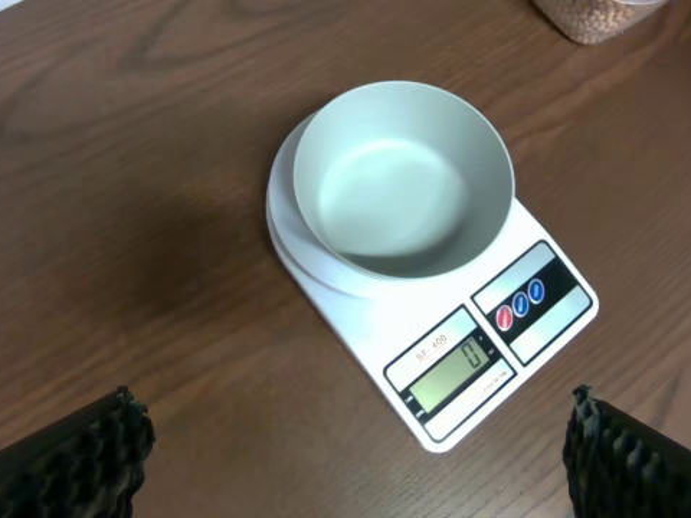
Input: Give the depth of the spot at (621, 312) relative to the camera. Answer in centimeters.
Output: 31.6 centimeters
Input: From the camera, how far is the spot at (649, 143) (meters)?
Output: 0.359 meters
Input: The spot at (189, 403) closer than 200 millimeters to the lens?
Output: no
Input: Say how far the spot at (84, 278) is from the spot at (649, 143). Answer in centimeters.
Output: 42.8 centimeters
